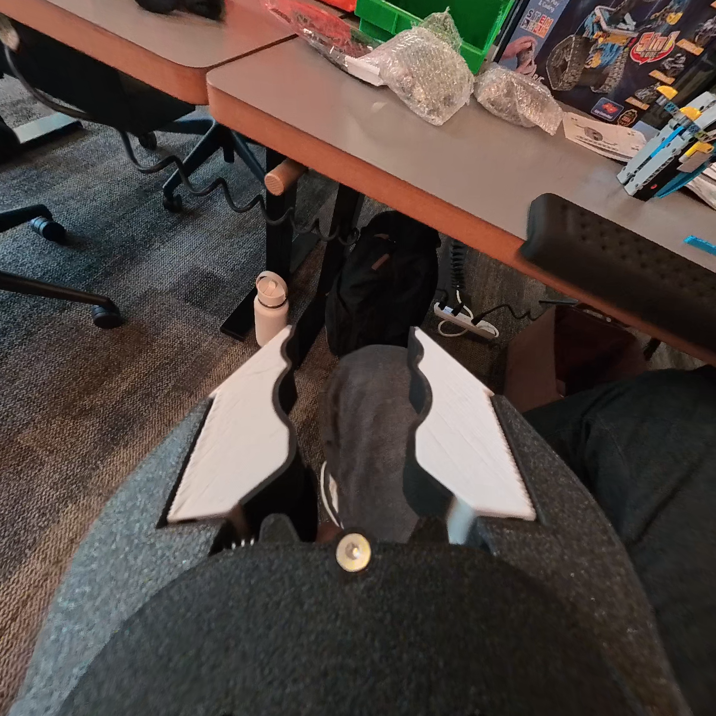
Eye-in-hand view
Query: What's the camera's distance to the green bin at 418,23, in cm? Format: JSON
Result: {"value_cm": 42.6}
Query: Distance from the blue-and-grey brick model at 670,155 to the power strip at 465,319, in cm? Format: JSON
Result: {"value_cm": 74.7}
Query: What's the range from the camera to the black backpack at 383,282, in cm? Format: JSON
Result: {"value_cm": 72.2}
